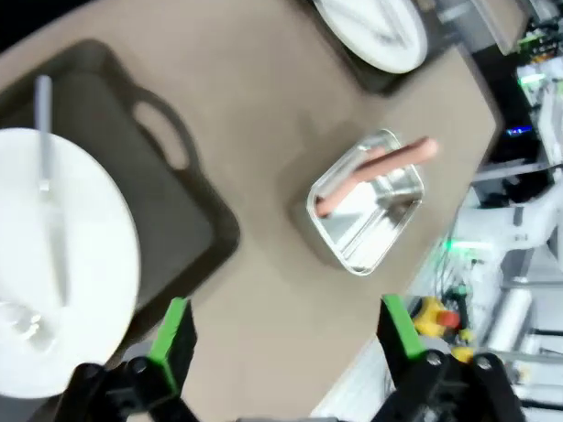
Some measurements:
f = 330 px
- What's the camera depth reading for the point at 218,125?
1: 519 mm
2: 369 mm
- 2
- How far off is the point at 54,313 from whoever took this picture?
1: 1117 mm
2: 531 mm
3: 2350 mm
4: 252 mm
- 4
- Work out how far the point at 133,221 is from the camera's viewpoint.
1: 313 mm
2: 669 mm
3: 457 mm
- 1
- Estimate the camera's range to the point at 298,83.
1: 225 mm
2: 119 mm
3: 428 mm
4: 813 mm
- 3
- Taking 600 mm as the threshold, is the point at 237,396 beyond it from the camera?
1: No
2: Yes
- 1
